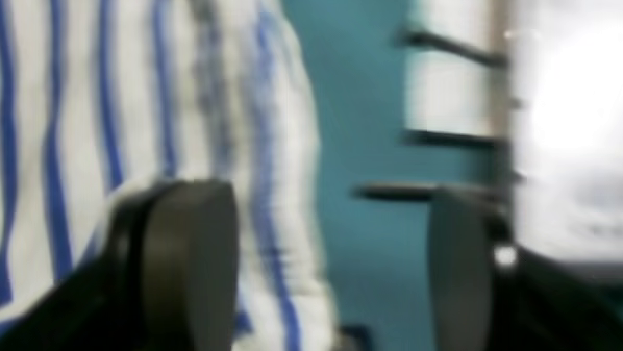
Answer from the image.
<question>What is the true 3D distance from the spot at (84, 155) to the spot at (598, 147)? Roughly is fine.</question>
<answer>about 15 cm</answer>
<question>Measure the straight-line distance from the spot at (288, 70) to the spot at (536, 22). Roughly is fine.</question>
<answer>about 7 cm</answer>
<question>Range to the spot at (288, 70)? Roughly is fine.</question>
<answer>about 18 cm</answer>
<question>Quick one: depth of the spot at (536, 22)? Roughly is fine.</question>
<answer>about 17 cm</answer>
